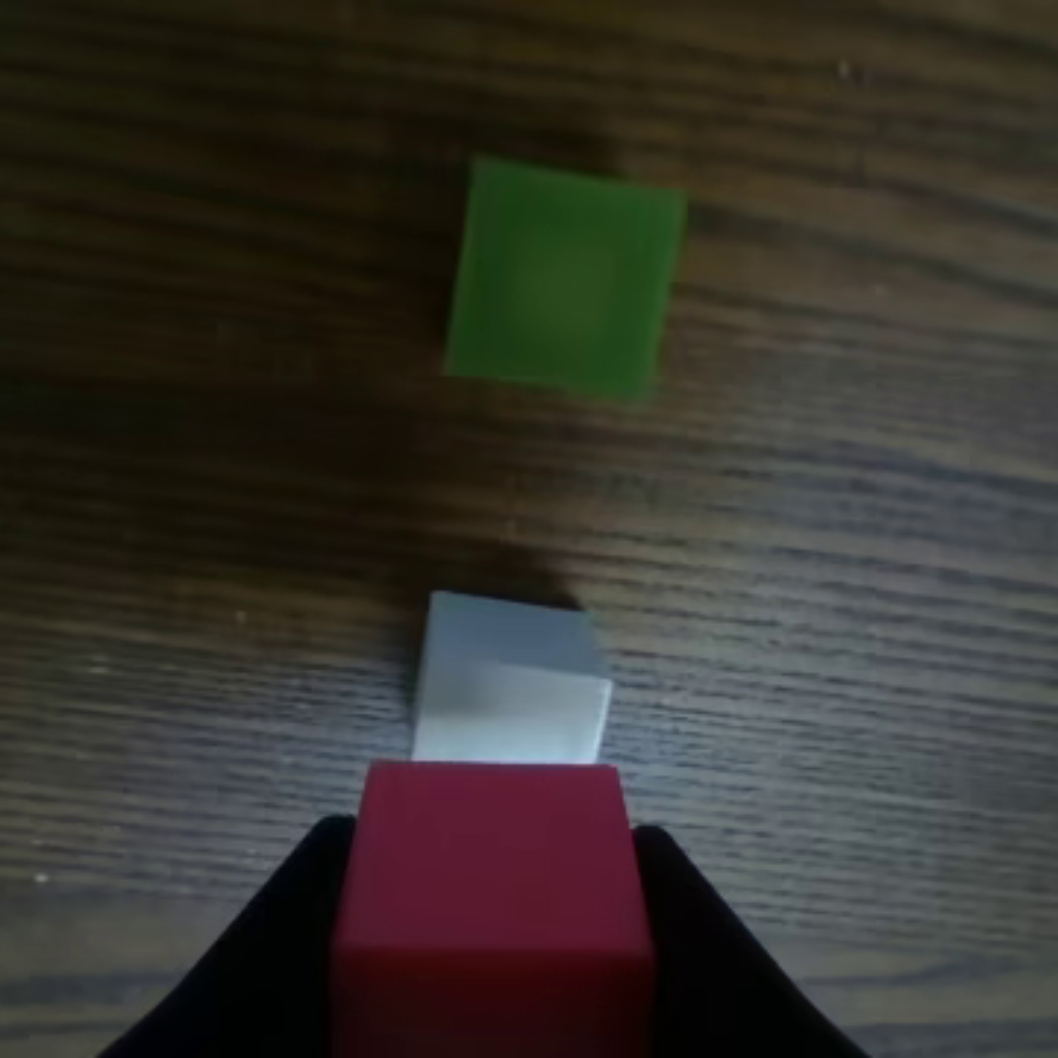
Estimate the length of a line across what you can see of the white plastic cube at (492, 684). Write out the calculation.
Physical span ~ 2.7 cm
Edges: (417, 673), (609, 701)
Apparent span = sqrt((609 - 417)**2 + (701 - 673)**2) = 194 px
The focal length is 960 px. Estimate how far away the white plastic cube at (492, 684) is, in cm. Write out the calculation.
Distance from the camera = focal length * physical span / apparent span = 960 * 2.7 / 194 = 13.4 cm
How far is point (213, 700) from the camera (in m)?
0.158
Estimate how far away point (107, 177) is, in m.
0.137
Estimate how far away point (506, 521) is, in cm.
15.2
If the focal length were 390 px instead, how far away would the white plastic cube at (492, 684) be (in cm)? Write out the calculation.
Distance from the camera = focal length * physical span / apparent span = 390 * 2.7 / 194 = 5.4 cm
